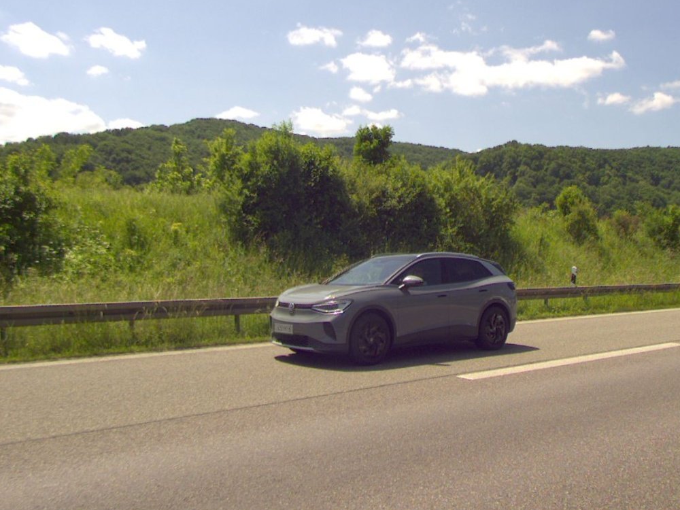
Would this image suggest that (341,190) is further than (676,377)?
Yes

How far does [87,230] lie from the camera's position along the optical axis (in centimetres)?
1813

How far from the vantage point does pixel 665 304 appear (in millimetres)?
21962

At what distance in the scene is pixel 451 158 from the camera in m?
25.6

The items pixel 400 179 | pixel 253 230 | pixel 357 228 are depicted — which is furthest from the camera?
pixel 400 179

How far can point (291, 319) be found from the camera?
10.4 metres

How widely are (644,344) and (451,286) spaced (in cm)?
387

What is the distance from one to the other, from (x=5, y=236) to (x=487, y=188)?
53.3 feet

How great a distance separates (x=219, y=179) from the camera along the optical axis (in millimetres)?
19882

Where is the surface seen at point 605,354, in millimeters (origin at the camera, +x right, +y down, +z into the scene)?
(4214, 1520, 10570)

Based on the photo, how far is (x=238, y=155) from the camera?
21.8 metres

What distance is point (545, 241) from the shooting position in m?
27.5

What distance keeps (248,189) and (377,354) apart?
38.2ft

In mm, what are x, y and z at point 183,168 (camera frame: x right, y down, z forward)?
(-6542, -3521, 28615)

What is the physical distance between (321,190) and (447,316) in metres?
11.2

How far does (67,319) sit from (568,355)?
25.7 feet

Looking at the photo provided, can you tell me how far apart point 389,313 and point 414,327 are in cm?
59

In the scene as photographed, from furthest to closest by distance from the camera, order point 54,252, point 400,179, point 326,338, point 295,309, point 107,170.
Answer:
point 107,170 → point 400,179 → point 54,252 → point 295,309 → point 326,338

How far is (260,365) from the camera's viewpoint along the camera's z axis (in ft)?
30.9

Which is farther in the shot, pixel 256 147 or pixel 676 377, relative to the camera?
pixel 256 147

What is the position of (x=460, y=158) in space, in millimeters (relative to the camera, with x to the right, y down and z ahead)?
(4486, -3438, 24988)

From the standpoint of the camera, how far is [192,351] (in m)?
10.9

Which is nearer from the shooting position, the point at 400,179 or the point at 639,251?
the point at 400,179
